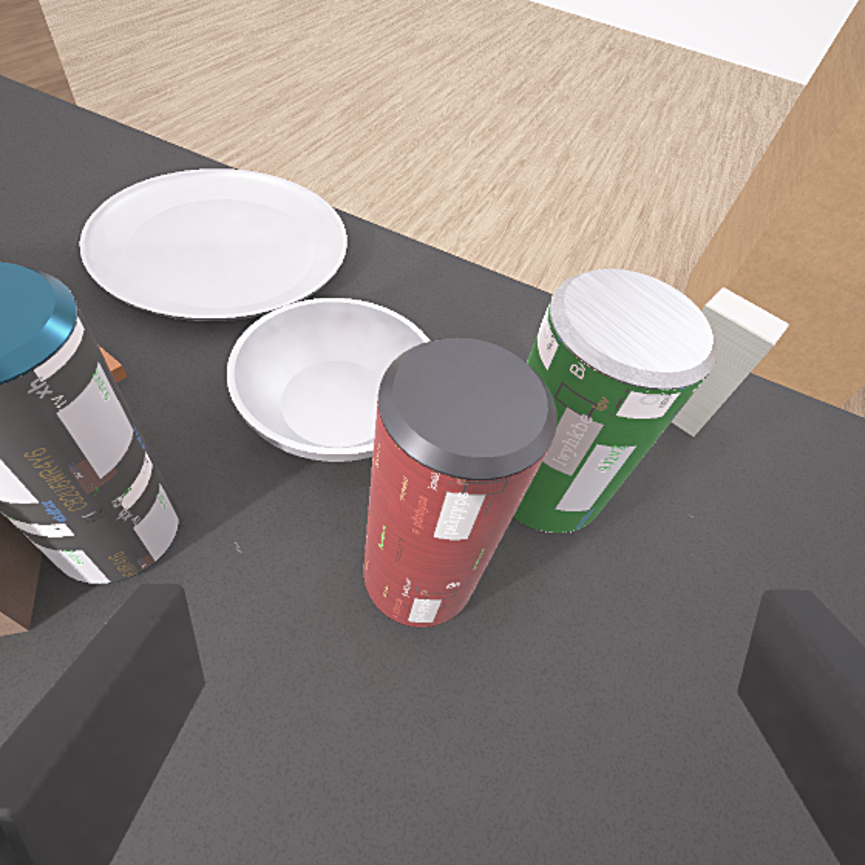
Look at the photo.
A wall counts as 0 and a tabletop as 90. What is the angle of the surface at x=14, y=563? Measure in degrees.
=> 0
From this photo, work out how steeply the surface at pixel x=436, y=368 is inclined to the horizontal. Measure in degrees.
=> 0
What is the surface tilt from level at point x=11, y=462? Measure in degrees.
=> 90
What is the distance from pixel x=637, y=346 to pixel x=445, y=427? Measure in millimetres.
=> 91
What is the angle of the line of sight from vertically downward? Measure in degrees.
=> 38
